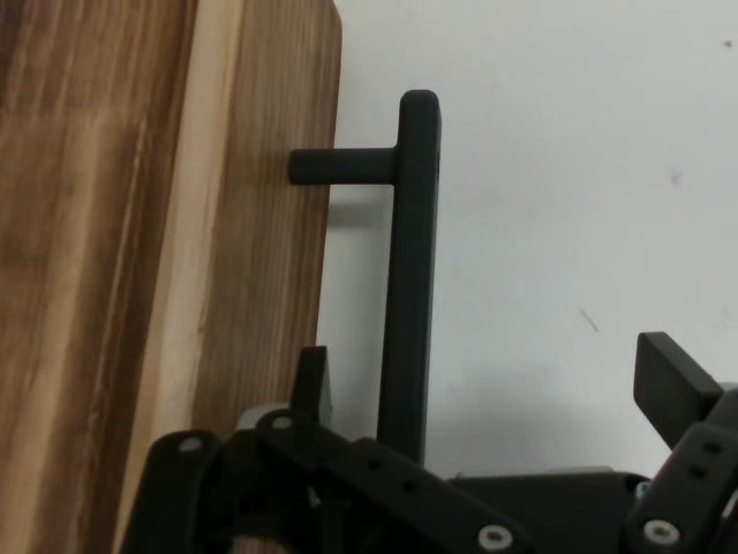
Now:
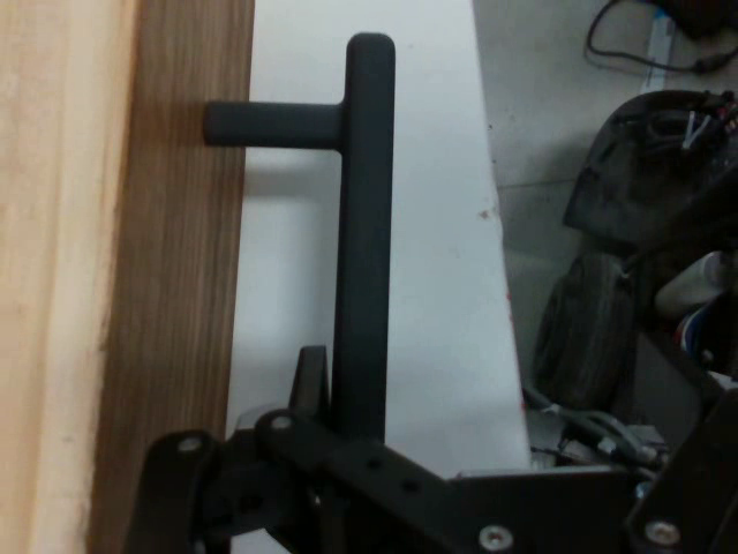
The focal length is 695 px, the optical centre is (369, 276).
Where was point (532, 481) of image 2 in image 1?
on the gripper
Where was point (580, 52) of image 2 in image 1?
out of view
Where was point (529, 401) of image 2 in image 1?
out of view
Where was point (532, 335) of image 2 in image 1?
out of view
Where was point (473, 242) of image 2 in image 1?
out of view
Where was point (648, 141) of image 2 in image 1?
out of view
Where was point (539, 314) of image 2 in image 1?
out of view
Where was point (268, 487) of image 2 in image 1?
moved
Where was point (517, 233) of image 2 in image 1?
out of view
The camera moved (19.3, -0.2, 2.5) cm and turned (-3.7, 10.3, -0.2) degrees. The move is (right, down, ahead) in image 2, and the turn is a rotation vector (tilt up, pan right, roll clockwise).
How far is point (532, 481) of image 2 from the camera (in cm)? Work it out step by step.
Match in image 1: it moves with the camera, so can't triangulate
Depth by eye ≈ 11.6 cm
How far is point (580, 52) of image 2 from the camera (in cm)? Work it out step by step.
Match in image 1: out of view, so can't triangulate
Depth by eye ≈ 84.6 cm
